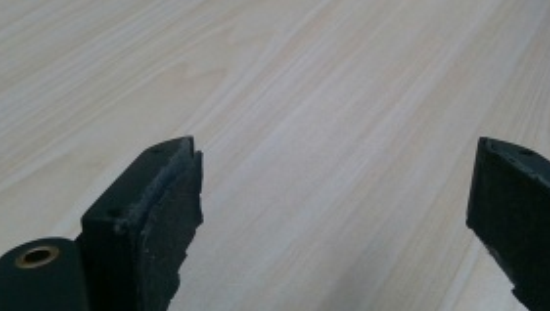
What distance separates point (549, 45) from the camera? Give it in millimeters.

About 248 mm.

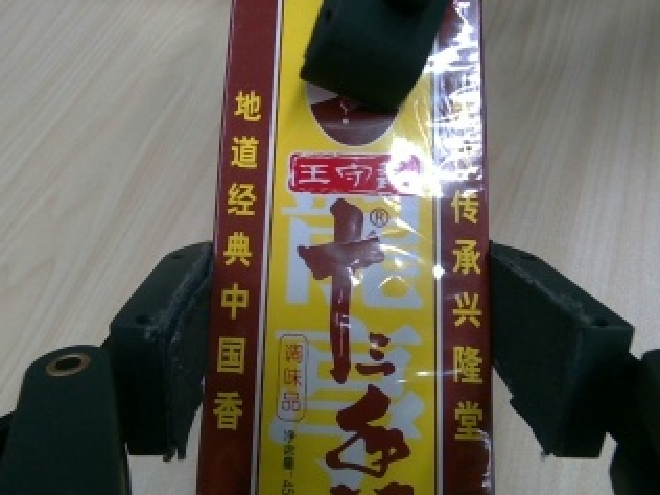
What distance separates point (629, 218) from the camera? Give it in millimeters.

About 170 mm.

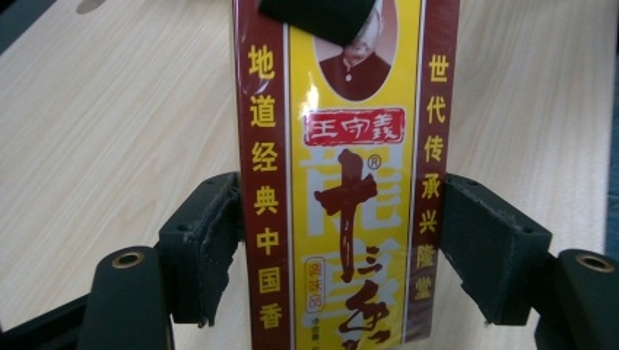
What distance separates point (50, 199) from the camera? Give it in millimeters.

About 242 mm.

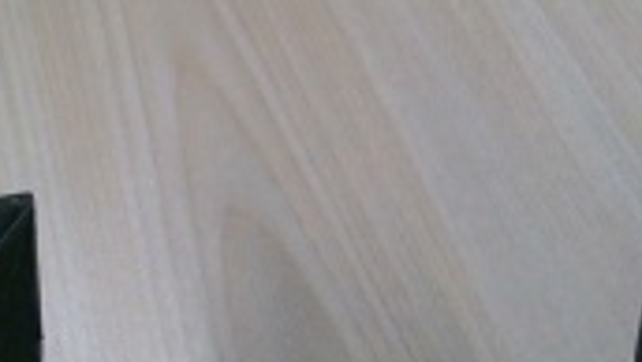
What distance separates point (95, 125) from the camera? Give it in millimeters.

About 183 mm.

